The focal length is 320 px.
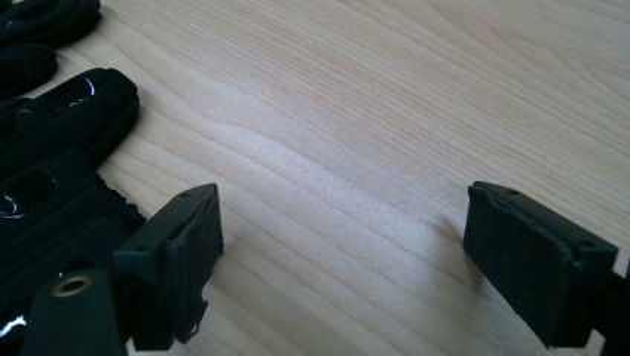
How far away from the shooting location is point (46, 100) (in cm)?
11.5

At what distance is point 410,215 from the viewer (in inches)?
4.28

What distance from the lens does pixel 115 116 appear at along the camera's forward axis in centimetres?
11.9

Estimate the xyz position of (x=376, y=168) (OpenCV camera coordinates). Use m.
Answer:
(0.023, -0.003, 0.117)

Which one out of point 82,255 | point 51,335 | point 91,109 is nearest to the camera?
point 51,335

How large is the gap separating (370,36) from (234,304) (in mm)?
127

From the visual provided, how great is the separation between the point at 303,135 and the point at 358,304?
63 millimetres

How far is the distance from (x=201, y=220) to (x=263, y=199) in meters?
0.04

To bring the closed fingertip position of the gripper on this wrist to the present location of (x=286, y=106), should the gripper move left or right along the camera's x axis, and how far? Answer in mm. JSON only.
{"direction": "left", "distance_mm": 20}

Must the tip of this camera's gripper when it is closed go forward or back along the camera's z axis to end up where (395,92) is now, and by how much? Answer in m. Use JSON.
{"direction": "forward", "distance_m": 0.021}

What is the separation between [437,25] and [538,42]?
4.6 cm

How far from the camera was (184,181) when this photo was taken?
115mm

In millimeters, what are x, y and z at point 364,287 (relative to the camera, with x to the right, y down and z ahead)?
(15, 33, 98)

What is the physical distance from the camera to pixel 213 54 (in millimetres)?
144

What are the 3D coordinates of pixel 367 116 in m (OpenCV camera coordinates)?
(0.021, -0.024, 0.128)

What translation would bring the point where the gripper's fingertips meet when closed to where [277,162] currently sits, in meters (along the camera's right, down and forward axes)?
(-0.023, -0.012, 0.006)

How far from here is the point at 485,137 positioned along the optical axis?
123mm

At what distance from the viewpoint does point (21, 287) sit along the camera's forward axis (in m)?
0.08

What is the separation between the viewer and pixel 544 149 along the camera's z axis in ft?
0.40

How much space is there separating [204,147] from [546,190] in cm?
12.4

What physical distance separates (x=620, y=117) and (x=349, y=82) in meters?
0.11

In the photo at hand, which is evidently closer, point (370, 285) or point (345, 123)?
point (370, 285)

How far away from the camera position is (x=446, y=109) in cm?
13.0

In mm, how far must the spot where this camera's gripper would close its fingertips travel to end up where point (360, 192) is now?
7

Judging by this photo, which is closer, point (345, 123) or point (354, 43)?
point (345, 123)

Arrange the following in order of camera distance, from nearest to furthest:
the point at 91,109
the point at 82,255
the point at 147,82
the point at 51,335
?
the point at 51,335 < the point at 82,255 < the point at 91,109 < the point at 147,82

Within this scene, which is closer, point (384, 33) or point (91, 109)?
point (91, 109)
